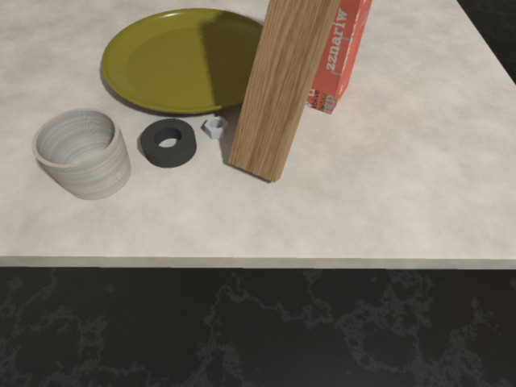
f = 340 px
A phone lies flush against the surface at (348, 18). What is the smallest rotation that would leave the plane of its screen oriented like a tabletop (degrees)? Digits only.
90
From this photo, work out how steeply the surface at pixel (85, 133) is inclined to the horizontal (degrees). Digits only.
85
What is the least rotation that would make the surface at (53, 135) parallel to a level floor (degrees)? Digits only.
87
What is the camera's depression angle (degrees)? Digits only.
55
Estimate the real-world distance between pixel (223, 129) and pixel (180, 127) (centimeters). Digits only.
5.2
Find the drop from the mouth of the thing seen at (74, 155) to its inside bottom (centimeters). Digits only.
5.6
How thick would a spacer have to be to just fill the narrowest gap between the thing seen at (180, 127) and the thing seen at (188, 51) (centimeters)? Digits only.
0.9
